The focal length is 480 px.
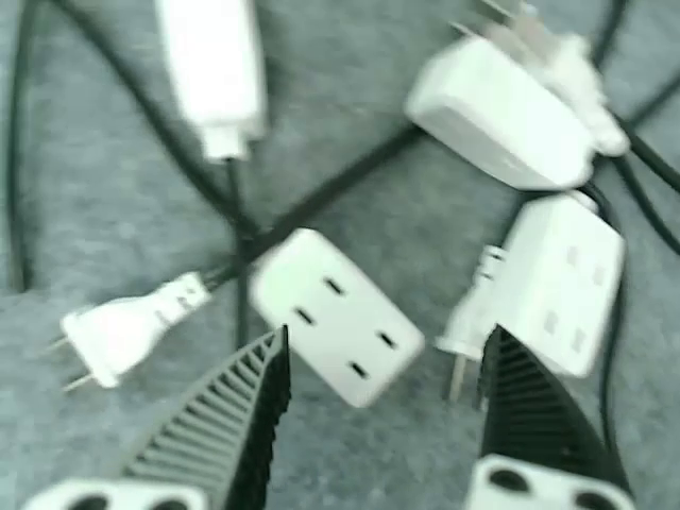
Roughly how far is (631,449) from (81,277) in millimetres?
195

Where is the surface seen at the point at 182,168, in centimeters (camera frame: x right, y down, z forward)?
(-4.2, -2.4, 13.8)

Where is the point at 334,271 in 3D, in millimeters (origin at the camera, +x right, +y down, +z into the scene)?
(1, 5, 132)

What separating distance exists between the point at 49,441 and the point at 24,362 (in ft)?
0.088

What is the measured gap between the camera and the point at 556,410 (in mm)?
91

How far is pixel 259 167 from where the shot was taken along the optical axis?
0.477ft

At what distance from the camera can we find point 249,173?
0.145m

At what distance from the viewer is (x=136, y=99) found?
13.4 cm

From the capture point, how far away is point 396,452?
0.165 meters

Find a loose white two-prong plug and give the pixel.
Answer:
(117, 335)

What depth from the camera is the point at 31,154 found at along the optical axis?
5.30 inches

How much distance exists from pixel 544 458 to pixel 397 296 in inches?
3.07

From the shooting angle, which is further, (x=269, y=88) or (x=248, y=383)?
(x=269, y=88)

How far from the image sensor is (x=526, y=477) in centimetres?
7.4

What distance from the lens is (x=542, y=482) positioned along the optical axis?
7.3 cm

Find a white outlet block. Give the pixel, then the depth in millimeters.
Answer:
[335,319], 135 millimeters

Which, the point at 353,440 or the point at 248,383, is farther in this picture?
the point at 353,440

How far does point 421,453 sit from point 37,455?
0.123 m
